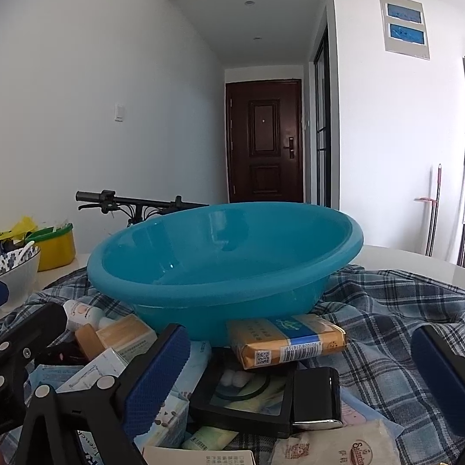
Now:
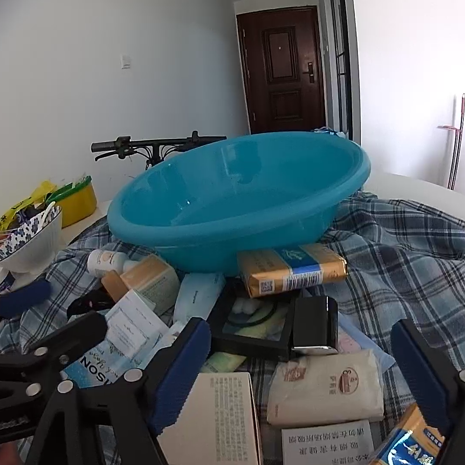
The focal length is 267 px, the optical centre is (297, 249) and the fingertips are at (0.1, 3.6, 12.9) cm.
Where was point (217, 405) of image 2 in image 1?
out of view
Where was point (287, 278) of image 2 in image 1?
[285, 349]
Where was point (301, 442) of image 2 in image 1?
out of view
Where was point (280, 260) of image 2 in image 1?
[276, 330]
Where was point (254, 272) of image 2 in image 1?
[249, 341]
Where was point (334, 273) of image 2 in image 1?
[333, 344]
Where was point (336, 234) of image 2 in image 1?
[328, 306]
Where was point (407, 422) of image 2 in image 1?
out of view
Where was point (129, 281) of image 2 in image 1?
[105, 339]
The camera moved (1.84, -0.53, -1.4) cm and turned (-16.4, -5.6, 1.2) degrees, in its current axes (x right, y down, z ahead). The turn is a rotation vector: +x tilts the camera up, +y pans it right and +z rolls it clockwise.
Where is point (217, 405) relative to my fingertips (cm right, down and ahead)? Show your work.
In image 1: out of view, so can't triangulate
Depth by eye ~ 11.9 cm
Right of the camera ~ -4.3 cm
Down from the camera ~ 8.2 cm
Offset = (right, down, depth) - fingertips = (-4.3, 8.2, 11.9) - (0.1, 3.6, 12.9) = (-4.4, 4.6, -1.0) cm
Would the fingertips close on that exact spot? no
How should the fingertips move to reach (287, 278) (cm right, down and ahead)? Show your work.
In image 1: (285, 349)
Lens distortion: small
With the camera's turn undone = (285, 349) rotated by (16.4, 5.6, -1.2) degrees = (312, 268)
Parallax in x = 312 - 287 = 25 px
Pixels from centre = 312 - 297 = 15 px
Depth = (focal length * move right - pixels from centre * move ahead) / parallax = (267 * 1.84 - 15 * (-1.4)) / 25 = (491.28 - (-21)) / 25 = 512.28 / 25 = 20.5 cm
Right of the camera = (x - centre x) * depth / focal length = (287 - 297) * 20.5 / 267 = -0.8 cm
Down from the camera = (y - centre y) * depth / focal length = (278 - 249) * 20.5 / 267 = 2.2 cm
Offset = (right, down, depth) - fingertips = (-0.8, 2.2, 20.5) - (0.1, 3.6, 12.9) = (-0.9, -1.4, 7.6) cm
Would the fingertips close on that exact spot? no
